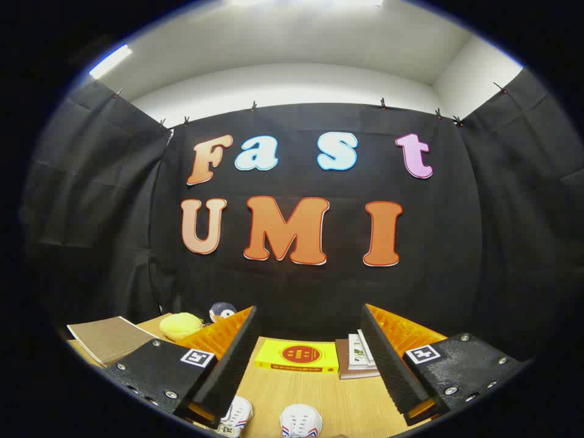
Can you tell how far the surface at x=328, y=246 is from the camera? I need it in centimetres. Maybe 79.6cm.
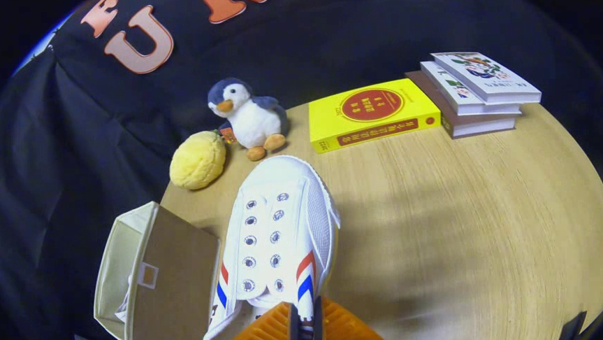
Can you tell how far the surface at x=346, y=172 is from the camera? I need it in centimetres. Maybe 40.6cm.
